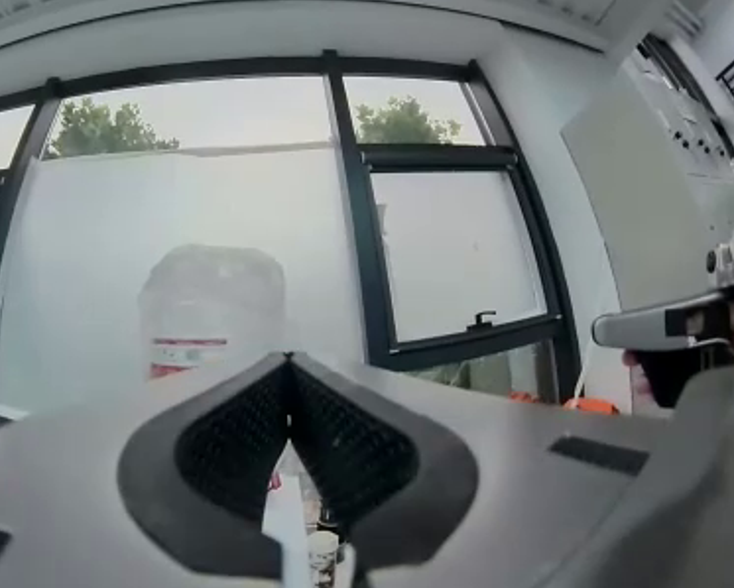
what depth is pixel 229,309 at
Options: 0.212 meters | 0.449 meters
0.449 meters
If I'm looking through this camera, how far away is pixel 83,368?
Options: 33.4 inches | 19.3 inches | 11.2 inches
33.4 inches
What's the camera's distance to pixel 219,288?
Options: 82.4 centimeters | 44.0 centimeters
44.0 centimeters
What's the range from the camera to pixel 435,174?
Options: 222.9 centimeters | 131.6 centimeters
131.6 centimeters
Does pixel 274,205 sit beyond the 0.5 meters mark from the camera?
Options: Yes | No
Yes
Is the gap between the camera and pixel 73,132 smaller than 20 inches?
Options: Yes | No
No
